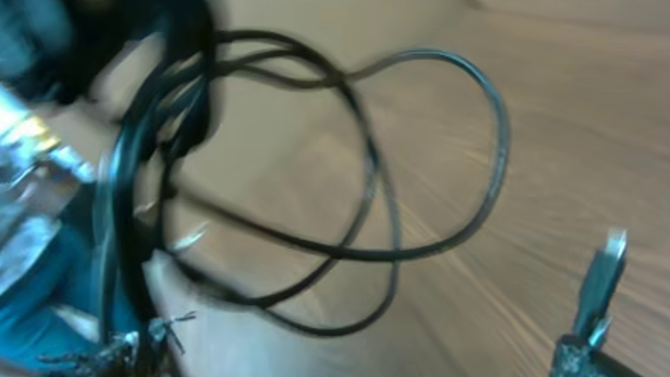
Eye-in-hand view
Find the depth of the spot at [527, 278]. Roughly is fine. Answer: Somewhere near 46cm.
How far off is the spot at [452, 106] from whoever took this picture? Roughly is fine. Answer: 75cm from the camera.
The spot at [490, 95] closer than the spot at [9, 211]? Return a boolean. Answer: true
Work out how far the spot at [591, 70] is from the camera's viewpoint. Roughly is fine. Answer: Close to 61cm.
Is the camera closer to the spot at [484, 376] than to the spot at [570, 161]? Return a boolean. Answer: true
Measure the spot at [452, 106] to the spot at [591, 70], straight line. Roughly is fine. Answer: About 21cm, straight-line.
